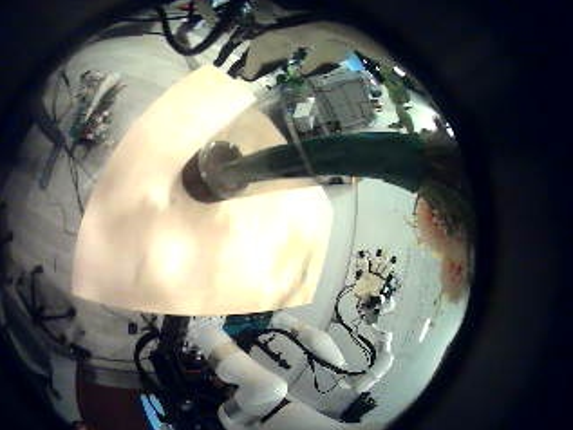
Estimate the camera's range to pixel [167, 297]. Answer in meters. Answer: Depth: 0.175 m.
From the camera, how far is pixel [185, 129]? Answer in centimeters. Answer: Pixel [185, 129] sits about 23.0 cm away.
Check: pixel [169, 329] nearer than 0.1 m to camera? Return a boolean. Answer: false
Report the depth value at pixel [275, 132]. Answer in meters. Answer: It's about 0.108 m away.
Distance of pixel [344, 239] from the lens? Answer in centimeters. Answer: The depth is 150.2 cm.
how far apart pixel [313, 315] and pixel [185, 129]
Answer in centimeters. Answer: Roughly 167.4 cm in a straight line.
